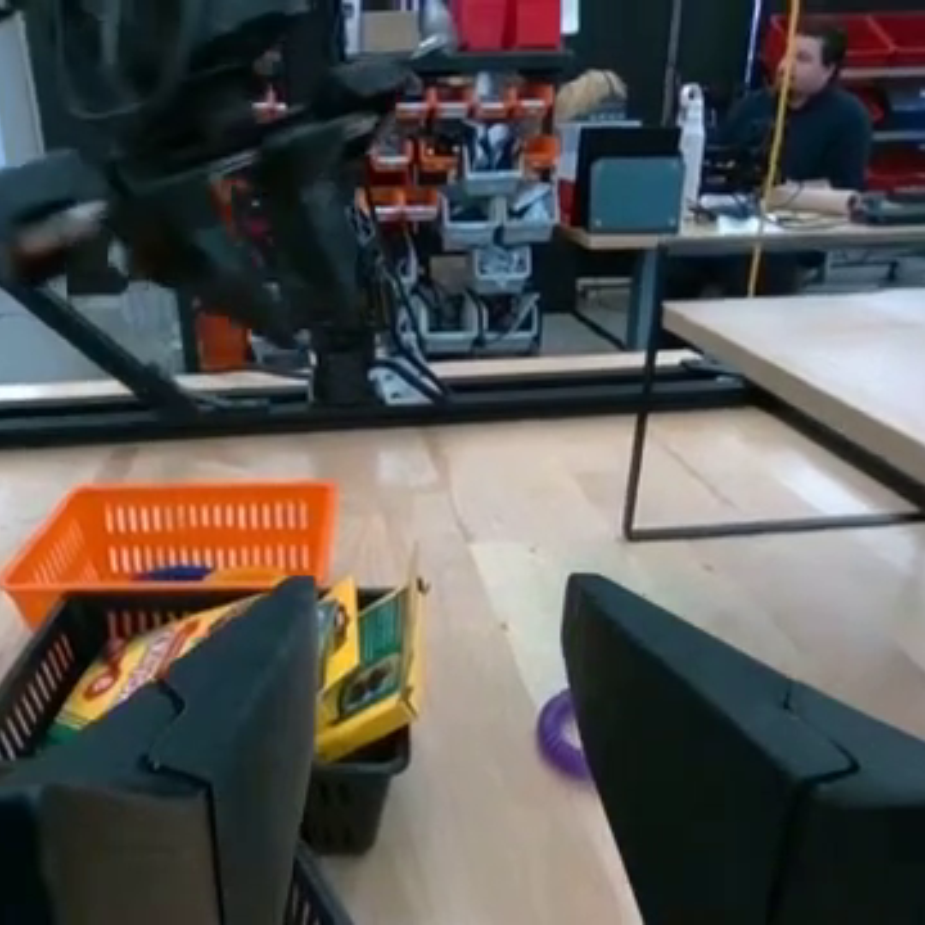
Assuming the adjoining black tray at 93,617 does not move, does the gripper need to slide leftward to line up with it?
yes

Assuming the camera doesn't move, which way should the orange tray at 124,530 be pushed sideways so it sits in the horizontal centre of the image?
right

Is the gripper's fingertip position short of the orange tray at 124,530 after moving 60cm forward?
no

